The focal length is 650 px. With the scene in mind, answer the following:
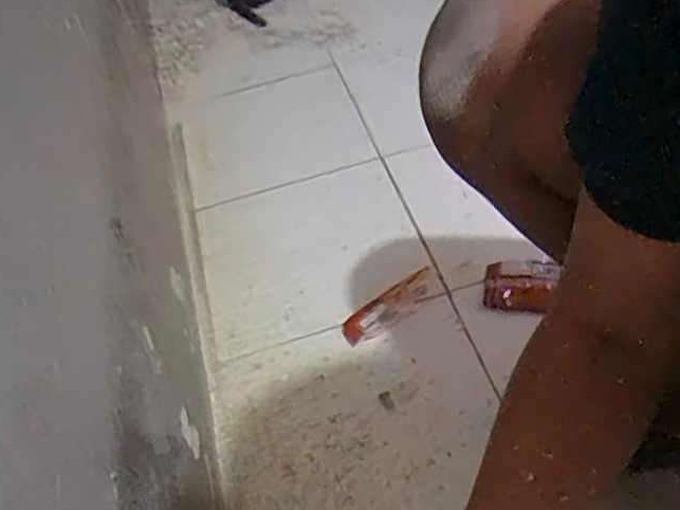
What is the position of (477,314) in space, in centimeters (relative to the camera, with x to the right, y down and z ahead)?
(17.3, 7.6, 80.1)

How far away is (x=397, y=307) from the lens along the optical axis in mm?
815

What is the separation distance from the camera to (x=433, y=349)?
776mm

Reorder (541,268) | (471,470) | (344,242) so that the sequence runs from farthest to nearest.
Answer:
(344,242), (541,268), (471,470)

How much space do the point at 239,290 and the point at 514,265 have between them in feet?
1.233

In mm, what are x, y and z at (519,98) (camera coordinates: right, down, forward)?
(111, -95, 401)

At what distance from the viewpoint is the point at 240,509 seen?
0.666 meters

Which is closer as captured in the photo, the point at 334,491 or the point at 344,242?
the point at 334,491

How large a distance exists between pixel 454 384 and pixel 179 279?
36.9 cm

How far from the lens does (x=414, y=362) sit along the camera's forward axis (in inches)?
30.11

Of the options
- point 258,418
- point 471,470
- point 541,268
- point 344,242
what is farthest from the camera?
point 344,242

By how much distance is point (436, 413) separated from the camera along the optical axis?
0.706m

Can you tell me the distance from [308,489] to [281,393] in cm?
13.2

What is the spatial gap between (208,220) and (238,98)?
386mm

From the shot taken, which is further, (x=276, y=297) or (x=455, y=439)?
(x=276, y=297)

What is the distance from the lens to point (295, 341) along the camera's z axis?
825mm

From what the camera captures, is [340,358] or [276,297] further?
[276,297]

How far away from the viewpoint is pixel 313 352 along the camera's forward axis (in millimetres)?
809

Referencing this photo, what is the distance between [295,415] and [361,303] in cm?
18.1

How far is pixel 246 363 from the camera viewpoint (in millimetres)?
812

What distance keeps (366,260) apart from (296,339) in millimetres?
145

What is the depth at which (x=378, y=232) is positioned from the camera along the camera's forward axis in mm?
984

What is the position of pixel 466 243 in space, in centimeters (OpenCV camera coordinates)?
(17.7, -1.4, 89.6)
